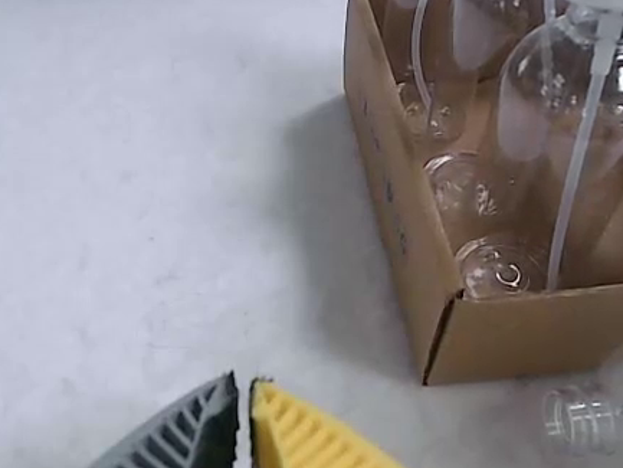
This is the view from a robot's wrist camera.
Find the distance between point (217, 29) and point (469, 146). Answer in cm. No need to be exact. roughly 14 cm
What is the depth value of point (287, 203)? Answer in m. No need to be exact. roughly 0.25 m
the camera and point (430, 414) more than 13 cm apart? yes
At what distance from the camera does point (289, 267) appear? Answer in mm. roughly 235 mm
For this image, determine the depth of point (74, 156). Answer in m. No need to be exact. roughly 0.27 m
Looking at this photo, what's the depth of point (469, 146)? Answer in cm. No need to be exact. roughly 27 cm
